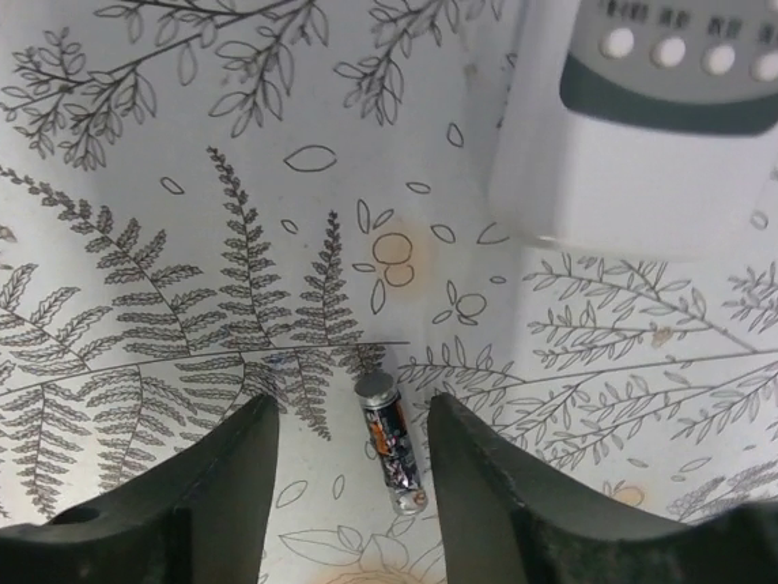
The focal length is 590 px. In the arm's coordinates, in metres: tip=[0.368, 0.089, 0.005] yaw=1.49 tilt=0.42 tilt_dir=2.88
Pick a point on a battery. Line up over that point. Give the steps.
Battery: pixel (380, 395)
Spot straight below the gripper: (351, 401)
Error right in the image ≈ 0.008 m
Error up in the image ≈ 0.003 m
Image right, in the arm's axes = (cos(yaw), sin(yaw)) = (cos(1.49), sin(1.49)) = (0.081, 0.997)
Image up, in the arm's axes = (-sin(yaw), cos(yaw)) = (-0.997, 0.081)
Move = error right × image right + error up × image up = 0.008 × (0.081, 0.997) + 0.003 × (-0.997, 0.081) = (-0.002, 0.008) m
Target = tip + move = (0.368, 0.089) + (-0.002, 0.008) = (0.366, 0.097) m
Length of the move = √((-0.002)² + 0.008²) = 0.008 m
Lined up already (within 0.02 m)? 0.008 < 0.02, so yes
